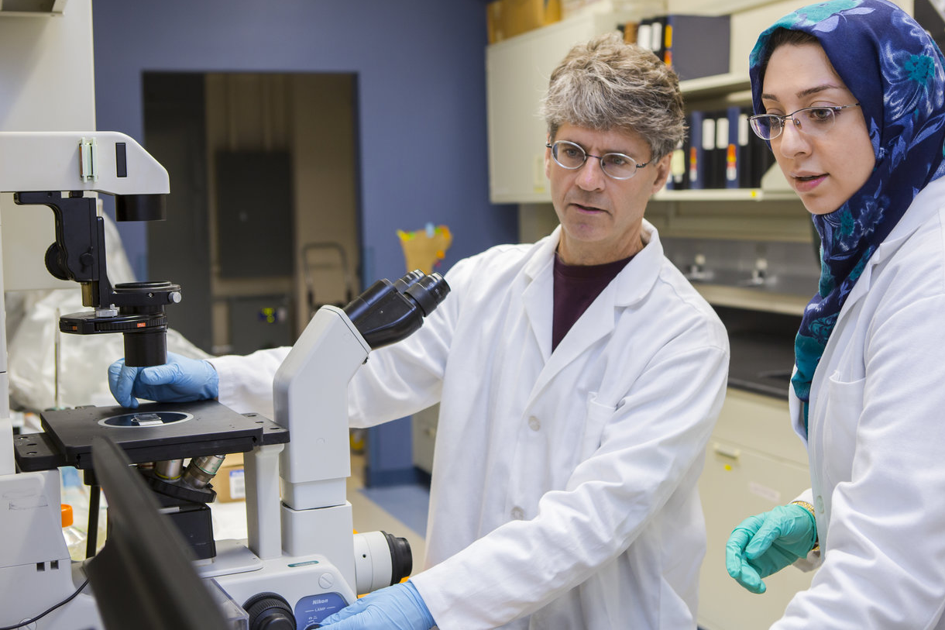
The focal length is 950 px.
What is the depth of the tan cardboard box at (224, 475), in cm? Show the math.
Edge pixels: (228, 454), (228, 502)
True size ≈ 10.7 cm
Apparent size = 502 − 454 = 48 px
Distance = focal length × true size / apparent size = 950 × 10.7 / 48 = 211.8 cm
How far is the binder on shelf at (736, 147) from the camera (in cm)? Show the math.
Edge pixels: (738, 107), (737, 188)
True size ≈ 27.8 cm
Apparent size = √((738 − 737)² + (188 − 107)²) = 81 px
Distance = focal length × true size / apparent size = 950 × 27.8 / 81 = 326.0 cm
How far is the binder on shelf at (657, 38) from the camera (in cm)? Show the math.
Edge pixels: (662, 16), (660, 59)
True size ≈ 15.8 cm
Apparent size = √((662 − 660)² + (59 − 16)²) = 43 px
Distance = focal length × true size / apparent size = 950 × 15.8 / 43 = 349.1 cm
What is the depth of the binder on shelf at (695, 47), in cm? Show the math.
Edge pixels: (661, 53), (729, 53)
True size ≈ 25.2 cm
Apparent size = 729 − 661 = 68 px
Distance = focal length × true size / apparent size = 950 × 25.2 / 68 = 352.1 cm
